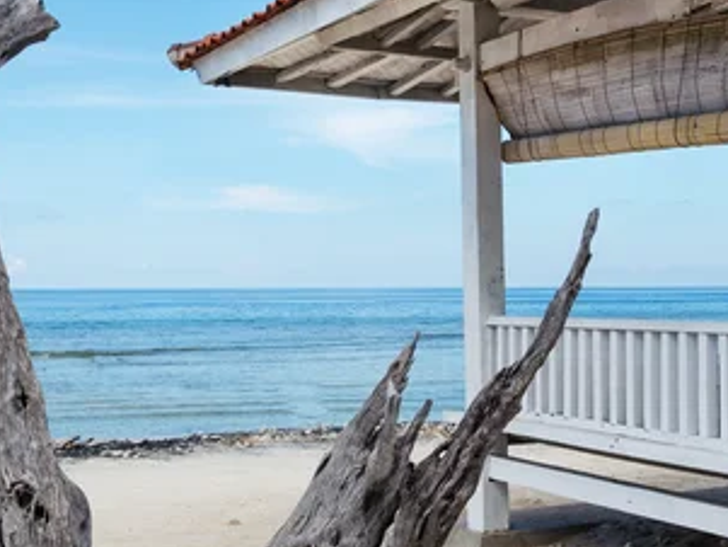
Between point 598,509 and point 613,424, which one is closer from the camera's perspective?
point 613,424

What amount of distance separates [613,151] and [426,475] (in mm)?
3191

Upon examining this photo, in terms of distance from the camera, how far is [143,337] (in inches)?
1662

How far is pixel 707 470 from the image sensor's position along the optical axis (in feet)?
16.2

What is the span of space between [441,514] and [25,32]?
6.21ft

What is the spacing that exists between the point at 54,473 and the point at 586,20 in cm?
398

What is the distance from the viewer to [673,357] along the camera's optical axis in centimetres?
526

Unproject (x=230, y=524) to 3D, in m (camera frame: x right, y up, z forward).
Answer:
(-0.97, -1.83, 7.98)

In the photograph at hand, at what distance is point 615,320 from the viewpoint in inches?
219

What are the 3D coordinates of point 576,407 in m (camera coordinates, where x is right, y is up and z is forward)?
(1.11, -0.70, 5.81)

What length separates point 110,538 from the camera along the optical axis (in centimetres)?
763

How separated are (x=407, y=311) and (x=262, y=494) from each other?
5730 cm

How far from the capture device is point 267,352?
35.4 metres

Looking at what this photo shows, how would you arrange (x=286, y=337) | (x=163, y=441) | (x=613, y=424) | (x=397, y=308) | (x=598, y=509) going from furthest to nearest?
(x=397, y=308) → (x=286, y=337) → (x=163, y=441) → (x=598, y=509) → (x=613, y=424)

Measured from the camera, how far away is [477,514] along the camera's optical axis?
6507 millimetres

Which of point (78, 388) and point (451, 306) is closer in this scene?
point (78, 388)

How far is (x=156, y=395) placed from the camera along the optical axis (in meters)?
23.3

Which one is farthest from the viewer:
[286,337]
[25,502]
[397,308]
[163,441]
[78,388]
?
[397,308]

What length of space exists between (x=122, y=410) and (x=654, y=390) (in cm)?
1670

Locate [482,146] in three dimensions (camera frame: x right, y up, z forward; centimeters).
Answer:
(68, 73, 634)

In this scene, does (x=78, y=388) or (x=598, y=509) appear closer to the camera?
(x=598, y=509)

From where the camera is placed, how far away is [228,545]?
7.26 metres

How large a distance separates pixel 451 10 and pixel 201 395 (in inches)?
693
